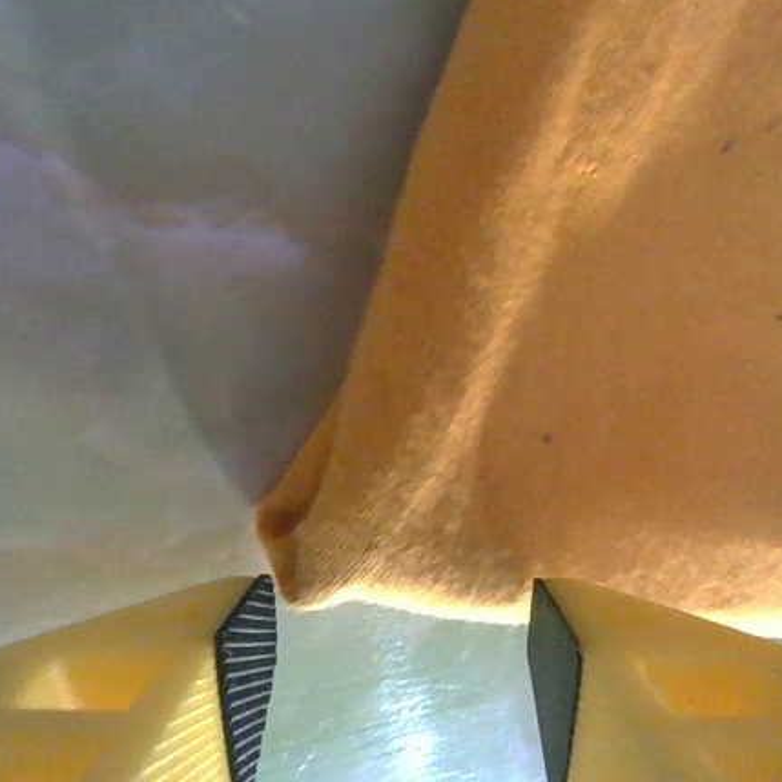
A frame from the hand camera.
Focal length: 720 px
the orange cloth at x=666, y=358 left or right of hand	Right
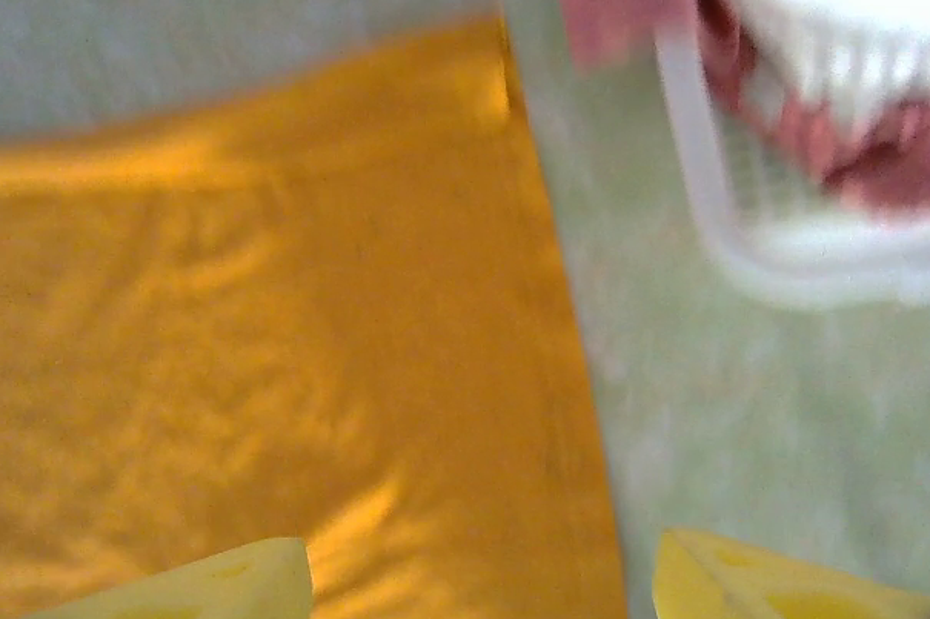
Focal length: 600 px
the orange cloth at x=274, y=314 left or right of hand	Left
